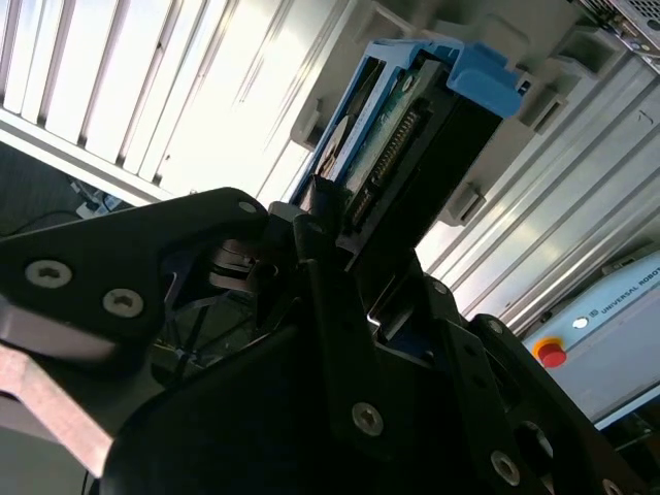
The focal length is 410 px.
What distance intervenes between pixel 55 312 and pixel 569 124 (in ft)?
1.483

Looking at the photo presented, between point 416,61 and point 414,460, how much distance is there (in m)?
0.113

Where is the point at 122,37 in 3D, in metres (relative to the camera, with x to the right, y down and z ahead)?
(-0.185, -0.187, 0.364)

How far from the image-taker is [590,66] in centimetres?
33.5

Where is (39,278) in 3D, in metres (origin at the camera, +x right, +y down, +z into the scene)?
(-0.047, 0.005, 0.066)

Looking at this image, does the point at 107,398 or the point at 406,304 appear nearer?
the point at 107,398

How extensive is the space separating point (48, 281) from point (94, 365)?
1.6cm

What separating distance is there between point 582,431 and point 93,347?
3.94 inches

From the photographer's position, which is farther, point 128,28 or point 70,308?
point 128,28

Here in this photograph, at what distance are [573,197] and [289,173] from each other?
0.306m

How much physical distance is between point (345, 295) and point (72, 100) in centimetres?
42.2

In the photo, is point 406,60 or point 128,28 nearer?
point 406,60

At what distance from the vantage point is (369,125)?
15.2cm

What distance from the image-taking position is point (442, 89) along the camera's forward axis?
0.101 m

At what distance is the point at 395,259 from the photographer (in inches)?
4.68

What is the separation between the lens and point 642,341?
0.497 m

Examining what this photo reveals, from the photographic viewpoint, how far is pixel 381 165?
0.115 m

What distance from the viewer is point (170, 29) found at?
1.179 ft

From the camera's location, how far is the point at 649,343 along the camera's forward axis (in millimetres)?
500

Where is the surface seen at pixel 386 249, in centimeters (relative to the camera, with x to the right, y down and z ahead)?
(1.7, 0.1, 11.7)

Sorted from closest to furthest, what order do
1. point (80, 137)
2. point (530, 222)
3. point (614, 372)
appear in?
point (80, 137) → point (530, 222) → point (614, 372)

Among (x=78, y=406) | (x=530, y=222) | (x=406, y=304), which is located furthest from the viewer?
(x=530, y=222)

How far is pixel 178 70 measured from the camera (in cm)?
37.8
